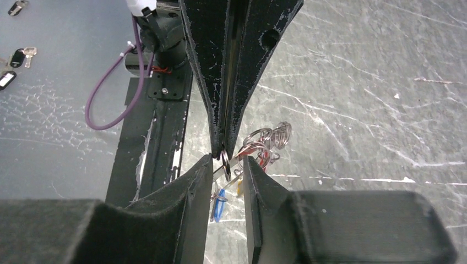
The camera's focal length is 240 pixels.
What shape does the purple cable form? A curved loop
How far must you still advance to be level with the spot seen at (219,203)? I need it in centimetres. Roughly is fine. The spot seen at (219,203) is 9 cm ahead.
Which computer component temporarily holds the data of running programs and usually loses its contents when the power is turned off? Random-access memory (RAM)
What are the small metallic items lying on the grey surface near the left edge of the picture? Keys
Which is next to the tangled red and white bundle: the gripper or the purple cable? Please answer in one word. Gripper
